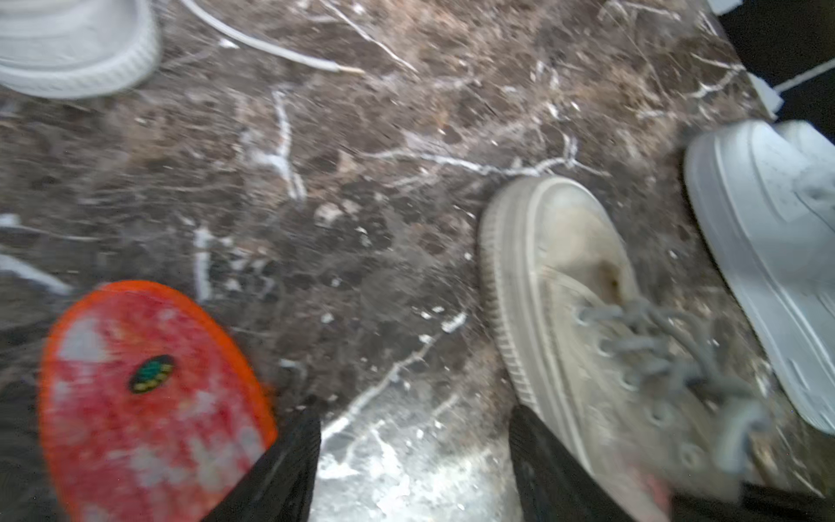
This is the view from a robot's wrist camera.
### side-to-side offset of the shoe at pixel 588,316 from fingertips
[A] 91 mm right
[B] 91 mm left
[A]

### How far does the hand have to reach forward to get level with the shoe at pixel 588,316?
[A] 57 mm
[B] 101 mm
[A]

